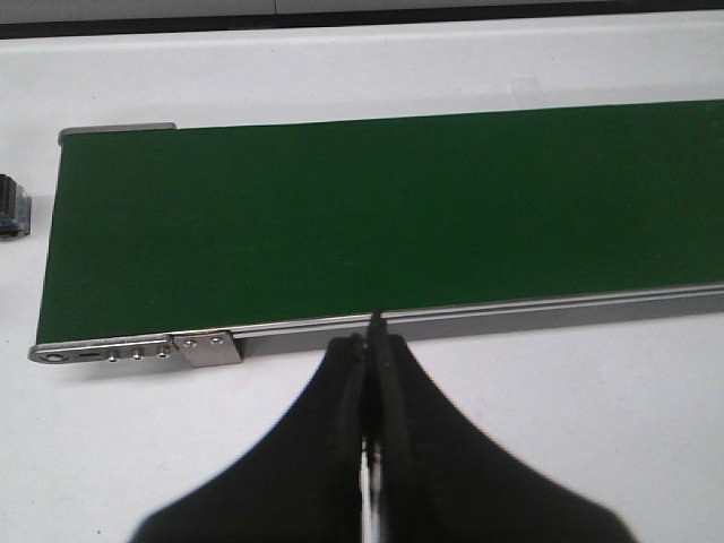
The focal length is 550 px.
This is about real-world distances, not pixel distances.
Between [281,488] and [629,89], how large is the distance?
571 millimetres

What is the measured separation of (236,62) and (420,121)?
0.673 feet

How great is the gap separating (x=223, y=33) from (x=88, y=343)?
331 mm

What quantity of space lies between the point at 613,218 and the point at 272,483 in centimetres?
37.5

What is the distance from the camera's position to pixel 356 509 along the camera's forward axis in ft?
0.27

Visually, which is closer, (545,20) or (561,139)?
(561,139)

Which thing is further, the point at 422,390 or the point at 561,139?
the point at 561,139

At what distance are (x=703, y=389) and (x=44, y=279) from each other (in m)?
0.46

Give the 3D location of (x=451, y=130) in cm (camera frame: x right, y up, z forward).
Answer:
(6.6, 8.6, 41.1)

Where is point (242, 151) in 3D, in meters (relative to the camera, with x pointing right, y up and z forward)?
(-0.085, 0.067, 0.391)

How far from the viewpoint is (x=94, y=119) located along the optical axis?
0.48 metres

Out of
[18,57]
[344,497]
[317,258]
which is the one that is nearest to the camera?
[344,497]

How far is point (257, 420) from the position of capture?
381mm

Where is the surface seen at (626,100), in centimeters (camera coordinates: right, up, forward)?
(25.0, 13.9, 53.1)

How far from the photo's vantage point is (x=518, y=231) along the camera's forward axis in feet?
1.24

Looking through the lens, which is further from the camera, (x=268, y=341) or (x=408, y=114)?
(x=408, y=114)

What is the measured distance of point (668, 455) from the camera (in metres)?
0.39

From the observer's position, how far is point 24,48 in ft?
1.66

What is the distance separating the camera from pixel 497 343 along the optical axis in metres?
0.42

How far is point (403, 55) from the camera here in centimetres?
53.5

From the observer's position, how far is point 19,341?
392mm

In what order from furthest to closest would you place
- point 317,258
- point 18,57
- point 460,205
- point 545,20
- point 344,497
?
1. point 545,20
2. point 18,57
3. point 460,205
4. point 317,258
5. point 344,497

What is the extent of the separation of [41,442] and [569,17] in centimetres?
59.4
